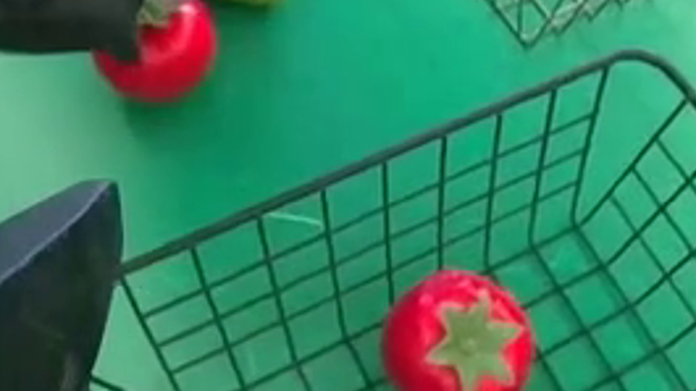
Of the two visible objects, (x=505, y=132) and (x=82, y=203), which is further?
(x=505, y=132)

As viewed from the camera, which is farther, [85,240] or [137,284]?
[137,284]

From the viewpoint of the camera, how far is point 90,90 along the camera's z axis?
0.515 meters

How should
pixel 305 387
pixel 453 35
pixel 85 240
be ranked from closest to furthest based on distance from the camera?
pixel 85 240 → pixel 305 387 → pixel 453 35

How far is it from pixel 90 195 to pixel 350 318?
36.6 centimetres

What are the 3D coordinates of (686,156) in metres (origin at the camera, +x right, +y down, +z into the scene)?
(0.201, -0.024, 0.502)

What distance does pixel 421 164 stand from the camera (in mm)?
497

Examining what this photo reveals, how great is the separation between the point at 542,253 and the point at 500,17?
0.528 feet

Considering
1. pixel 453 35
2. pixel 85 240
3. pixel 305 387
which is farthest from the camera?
pixel 453 35

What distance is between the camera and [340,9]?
54.3cm

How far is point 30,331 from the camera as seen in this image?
0.271ft

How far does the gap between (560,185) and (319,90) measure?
0.153m

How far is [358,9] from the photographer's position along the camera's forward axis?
0.544 meters

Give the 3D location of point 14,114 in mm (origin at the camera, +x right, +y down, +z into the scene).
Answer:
(-199, -49, 508)

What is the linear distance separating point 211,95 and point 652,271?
27.3 cm

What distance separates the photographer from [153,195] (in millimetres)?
487

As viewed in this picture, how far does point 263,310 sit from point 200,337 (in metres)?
0.035

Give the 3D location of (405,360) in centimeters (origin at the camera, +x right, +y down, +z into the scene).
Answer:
(2.6, 7.3, 39.2)

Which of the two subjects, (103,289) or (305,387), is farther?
(305,387)

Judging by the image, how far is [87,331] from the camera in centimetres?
9.7

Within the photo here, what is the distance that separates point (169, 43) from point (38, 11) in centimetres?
13.2

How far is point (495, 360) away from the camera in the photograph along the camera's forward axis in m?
0.387

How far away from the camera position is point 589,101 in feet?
1.693
